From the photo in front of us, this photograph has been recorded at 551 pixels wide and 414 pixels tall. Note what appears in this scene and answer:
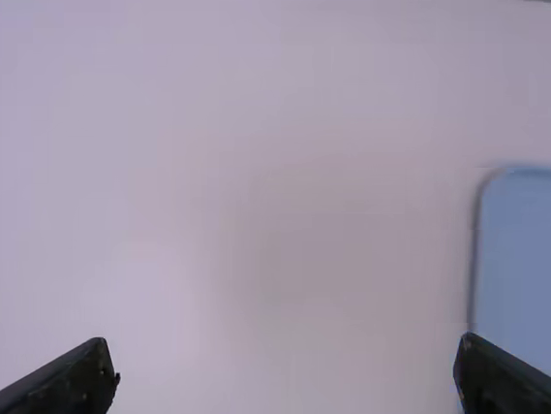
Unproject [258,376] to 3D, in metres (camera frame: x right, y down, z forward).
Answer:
(-0.013, 0.122, 0.270)

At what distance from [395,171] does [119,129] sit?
0.207 m

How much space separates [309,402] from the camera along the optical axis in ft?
0.889

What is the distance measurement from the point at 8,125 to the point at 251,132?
0.570 feet

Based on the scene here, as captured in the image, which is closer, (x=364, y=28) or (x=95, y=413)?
(x=95, y=413)

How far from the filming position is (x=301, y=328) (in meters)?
0.275

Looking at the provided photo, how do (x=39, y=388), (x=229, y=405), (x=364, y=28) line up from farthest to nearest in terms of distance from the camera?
(x=364, y=28), (x=229, y=405), (x=39, y=388)

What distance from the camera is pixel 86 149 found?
0.906 ft

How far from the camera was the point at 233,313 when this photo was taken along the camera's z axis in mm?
273

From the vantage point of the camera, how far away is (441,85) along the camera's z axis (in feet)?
0.978

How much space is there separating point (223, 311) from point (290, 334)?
2.04 inches

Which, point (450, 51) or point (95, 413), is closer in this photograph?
point (95, 413)

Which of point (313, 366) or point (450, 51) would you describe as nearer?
point (313, 366)

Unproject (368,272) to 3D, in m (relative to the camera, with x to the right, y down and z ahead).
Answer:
(0.069, 0.049, 0.282)

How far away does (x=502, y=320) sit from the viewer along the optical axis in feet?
0.930

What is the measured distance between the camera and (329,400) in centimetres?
27.2

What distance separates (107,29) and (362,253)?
0.252 meters

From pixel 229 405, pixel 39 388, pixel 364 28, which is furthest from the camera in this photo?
pixel 364 28

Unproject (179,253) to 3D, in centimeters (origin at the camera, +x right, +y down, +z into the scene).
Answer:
(-6.9, 3.4, 27.4)

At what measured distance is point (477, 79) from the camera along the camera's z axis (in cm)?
30.1

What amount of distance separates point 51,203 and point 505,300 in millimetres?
344

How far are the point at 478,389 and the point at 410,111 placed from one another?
9.82 inches

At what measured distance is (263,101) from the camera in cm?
28.8
